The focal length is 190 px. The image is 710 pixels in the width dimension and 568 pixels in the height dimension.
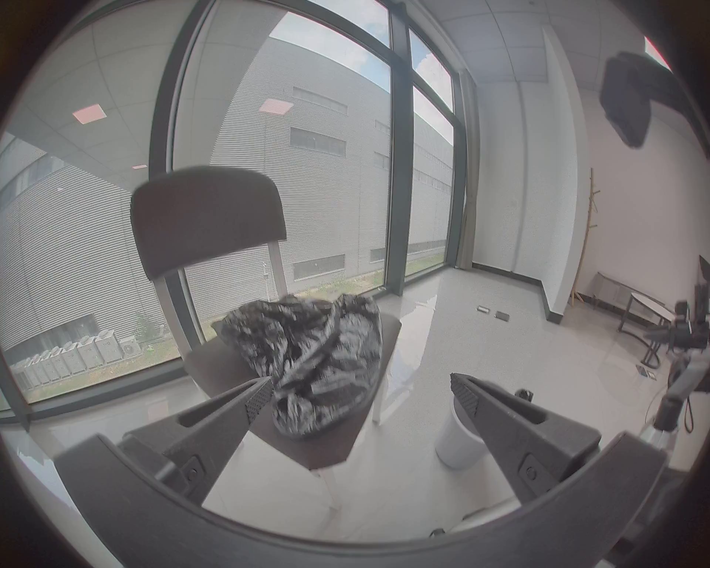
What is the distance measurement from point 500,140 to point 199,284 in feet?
11.816

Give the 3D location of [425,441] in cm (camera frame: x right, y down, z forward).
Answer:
(24.1, 54.1, 52.7)

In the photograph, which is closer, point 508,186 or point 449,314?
point 449,314

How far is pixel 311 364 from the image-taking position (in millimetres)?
262

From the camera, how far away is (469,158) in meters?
2.036

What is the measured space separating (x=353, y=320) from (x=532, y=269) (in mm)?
3020

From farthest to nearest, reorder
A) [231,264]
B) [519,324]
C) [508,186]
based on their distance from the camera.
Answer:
[508,186] > [519,324] > [231,264]

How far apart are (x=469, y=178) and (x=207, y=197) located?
290.4 cm

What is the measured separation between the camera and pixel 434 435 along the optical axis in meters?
0.549

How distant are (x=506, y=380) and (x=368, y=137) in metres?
1.740

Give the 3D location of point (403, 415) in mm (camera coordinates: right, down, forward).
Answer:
(184, 499, 638)

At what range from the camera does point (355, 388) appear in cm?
27.3

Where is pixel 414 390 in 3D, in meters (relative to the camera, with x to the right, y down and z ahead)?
(0.257, 0.457, 0.751)

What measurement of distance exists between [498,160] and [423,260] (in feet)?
6.222

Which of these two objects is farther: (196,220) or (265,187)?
(265,187)

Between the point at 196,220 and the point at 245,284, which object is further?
the point at 245,284

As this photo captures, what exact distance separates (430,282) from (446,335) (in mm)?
996

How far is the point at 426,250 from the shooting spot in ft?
7.173

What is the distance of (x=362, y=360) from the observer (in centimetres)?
32.9

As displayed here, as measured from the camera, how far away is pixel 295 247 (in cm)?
104.6

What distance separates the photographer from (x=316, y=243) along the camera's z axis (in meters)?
1.142

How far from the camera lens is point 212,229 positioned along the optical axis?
33.9 centimetres

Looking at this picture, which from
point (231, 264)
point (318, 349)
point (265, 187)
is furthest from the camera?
point (231, 264)
